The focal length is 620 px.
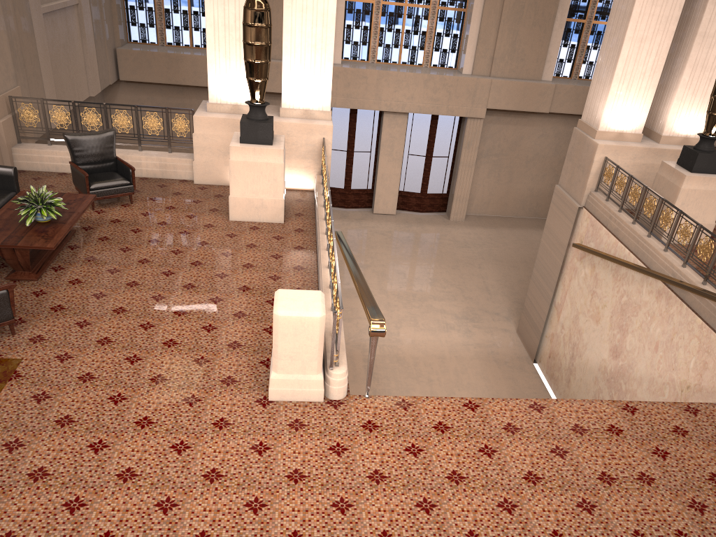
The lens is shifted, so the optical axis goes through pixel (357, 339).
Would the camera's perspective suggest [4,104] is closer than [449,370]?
Yes

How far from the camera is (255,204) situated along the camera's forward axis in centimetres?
788

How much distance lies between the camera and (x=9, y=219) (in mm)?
6370

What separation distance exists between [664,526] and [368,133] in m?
13.5

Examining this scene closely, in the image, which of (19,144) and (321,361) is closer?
(321,361)

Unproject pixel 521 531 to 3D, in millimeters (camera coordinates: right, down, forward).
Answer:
(1069, 1261, 4033)

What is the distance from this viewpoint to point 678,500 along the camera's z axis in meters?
4.39

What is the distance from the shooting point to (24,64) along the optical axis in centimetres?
960

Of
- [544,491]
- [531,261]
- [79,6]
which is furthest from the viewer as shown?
[531,261]

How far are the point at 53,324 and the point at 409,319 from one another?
24.9ft

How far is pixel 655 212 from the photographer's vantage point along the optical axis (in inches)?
344

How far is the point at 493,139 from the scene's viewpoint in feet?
53.6

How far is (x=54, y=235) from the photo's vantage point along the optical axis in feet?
20.2

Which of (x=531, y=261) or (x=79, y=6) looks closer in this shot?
(x=79, y=6)

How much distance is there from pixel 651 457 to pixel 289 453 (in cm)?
278

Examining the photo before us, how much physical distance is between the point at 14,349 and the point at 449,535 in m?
3.91

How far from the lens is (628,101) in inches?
359

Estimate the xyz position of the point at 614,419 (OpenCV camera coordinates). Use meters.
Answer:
(2.14, 0.67, 5.13)

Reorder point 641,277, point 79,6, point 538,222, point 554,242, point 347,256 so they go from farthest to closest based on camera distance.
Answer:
point 538,222, point 79,6, point 554,242, point 641,277, point 347,256

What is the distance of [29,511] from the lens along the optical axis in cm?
383

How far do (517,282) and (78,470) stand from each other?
11.4 metres

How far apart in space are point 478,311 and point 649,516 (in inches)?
340

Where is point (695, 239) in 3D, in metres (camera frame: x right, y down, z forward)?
(3.89, -1.15, 7.11)
